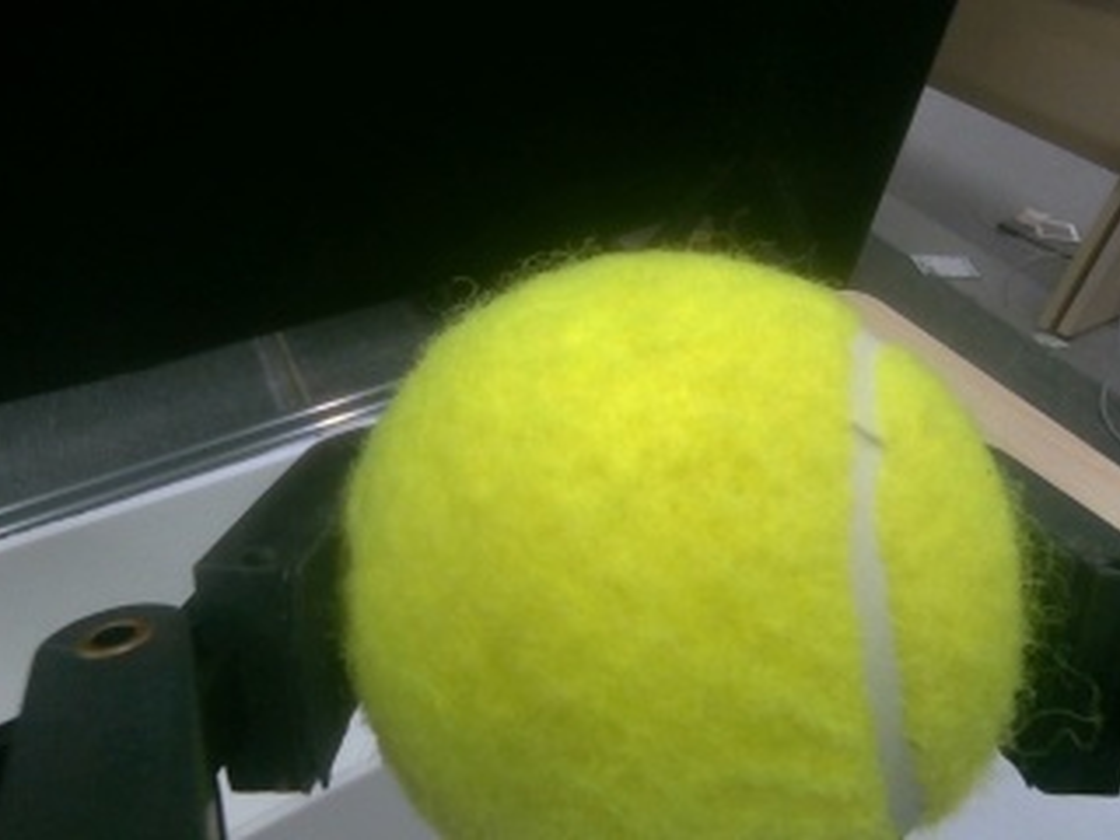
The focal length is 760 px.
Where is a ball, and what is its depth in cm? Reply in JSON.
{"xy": [680, 561], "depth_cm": 5.1}
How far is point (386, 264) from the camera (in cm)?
124.5
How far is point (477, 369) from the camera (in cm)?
6.1
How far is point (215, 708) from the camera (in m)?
0.064
